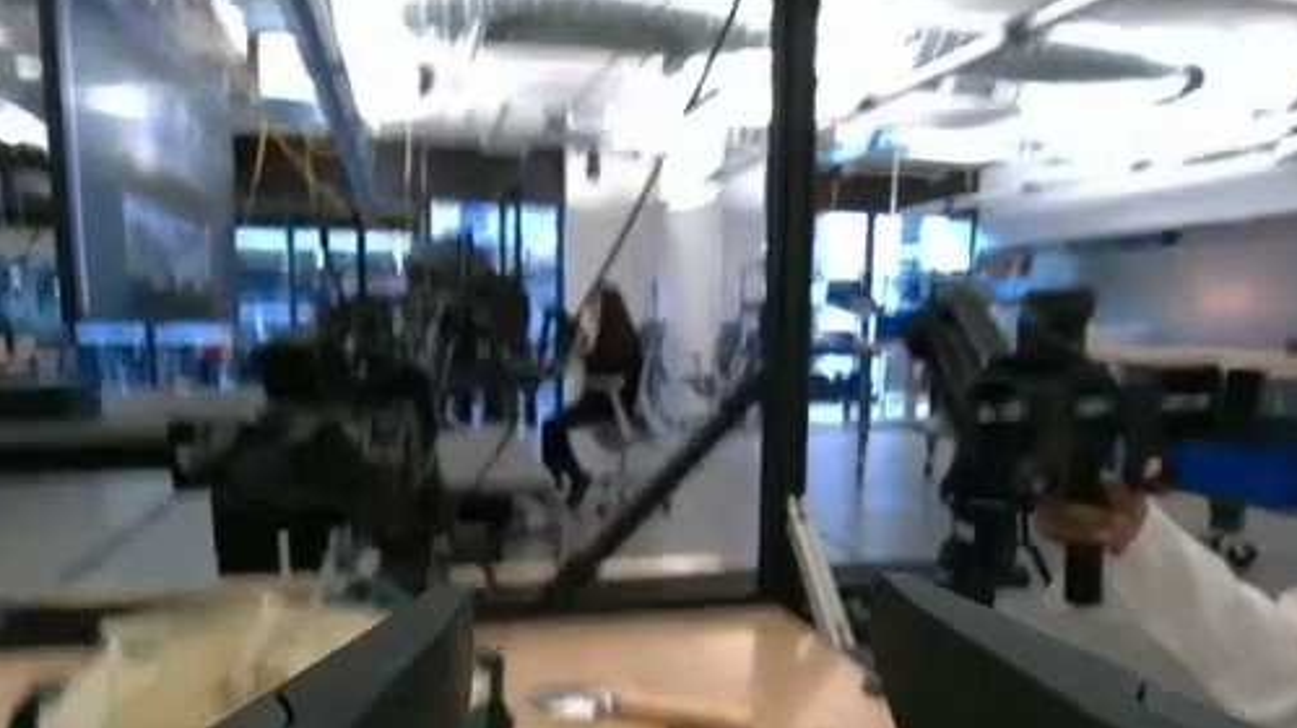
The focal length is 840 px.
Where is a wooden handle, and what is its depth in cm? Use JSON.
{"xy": [679, 713], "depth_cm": 55.4}
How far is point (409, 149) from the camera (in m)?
4.629
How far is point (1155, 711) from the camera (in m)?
0.068
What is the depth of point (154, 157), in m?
1.160
